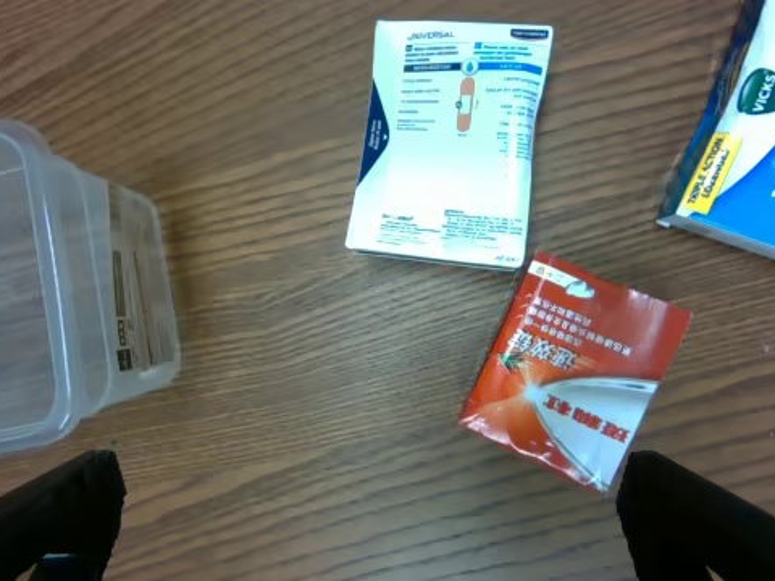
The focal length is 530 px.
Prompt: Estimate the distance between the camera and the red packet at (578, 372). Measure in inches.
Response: 9.0 inches

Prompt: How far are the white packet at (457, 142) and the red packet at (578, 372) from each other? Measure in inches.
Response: 4.5 inches

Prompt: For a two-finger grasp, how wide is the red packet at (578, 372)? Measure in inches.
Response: 2.7 inches

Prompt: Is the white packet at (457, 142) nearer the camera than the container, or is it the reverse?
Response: The white packet

